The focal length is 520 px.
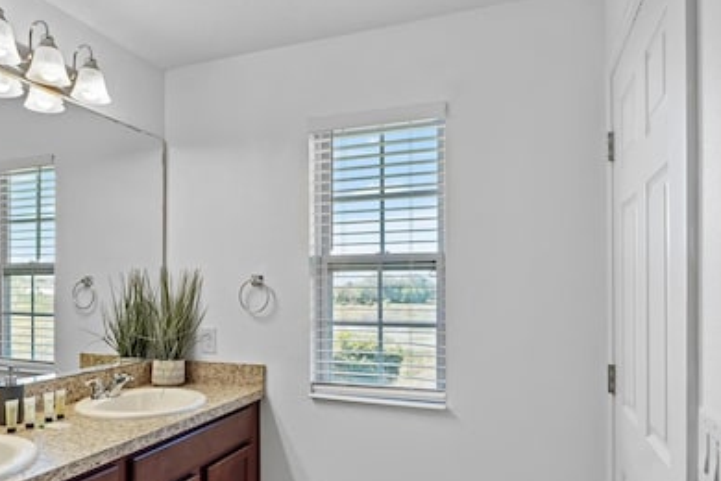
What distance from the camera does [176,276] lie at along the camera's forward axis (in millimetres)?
2517

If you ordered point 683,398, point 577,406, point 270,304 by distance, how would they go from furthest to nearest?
point 270,304
point 577,406
point 683,398

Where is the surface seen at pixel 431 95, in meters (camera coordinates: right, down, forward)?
(0.28, -0.58, 2.22)

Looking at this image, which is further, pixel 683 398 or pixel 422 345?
pixel 422 345

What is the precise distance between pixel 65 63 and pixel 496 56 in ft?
5.60

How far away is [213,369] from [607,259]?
1728mm

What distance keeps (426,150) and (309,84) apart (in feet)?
2.03

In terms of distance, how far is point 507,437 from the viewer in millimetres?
1990

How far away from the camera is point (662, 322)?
3.87 feet

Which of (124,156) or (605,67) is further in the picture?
(124,156)

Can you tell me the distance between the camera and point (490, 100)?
84.4 inches

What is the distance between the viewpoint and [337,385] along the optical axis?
2.25m

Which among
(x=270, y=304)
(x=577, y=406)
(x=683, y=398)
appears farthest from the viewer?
(x=270, y=304)

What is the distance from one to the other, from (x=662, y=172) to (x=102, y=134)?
7.04 feet

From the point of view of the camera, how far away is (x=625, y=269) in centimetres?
161

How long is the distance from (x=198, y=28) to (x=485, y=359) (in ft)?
5.96

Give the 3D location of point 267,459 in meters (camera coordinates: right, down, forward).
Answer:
(-0.43, 1.01, 2.29)

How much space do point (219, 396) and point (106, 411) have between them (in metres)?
0.44

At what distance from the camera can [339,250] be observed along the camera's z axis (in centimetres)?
232

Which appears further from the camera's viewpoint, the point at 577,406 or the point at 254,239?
the point at 254,239

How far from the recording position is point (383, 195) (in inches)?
89.6

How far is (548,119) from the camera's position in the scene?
2.06 metres

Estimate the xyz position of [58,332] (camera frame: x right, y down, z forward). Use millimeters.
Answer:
(-1256, 381, 2068)
